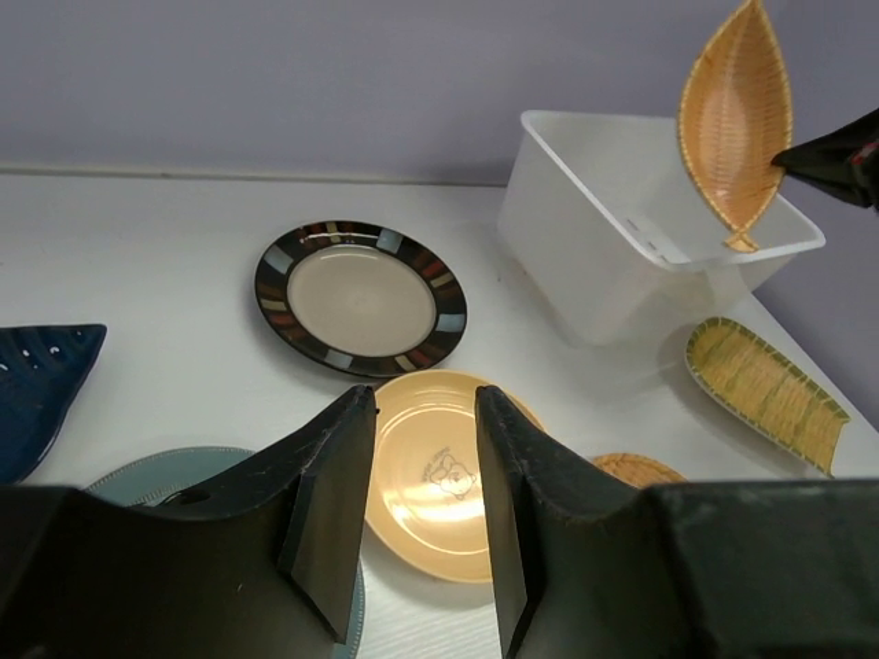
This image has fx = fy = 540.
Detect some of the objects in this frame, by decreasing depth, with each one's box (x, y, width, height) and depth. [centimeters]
- brown woven dish: [687, 317, 163, 158], 68.9 cm
- brown rimmed plate: [255, 220, 212, 158], 56.8 cm
- white plastic bin: [499, 111, 326, 234], 52.8 cm
- brown woven dish: [678, 0, 114, 253], 52.3 cm
- yellow plate: [365, 369, 127, 214], 45.5 cm
- dark blue dish: [0, 324, 107, 161], 39.5 cm
- teal plate: [87, 448, 278, 211], 38.8 cm

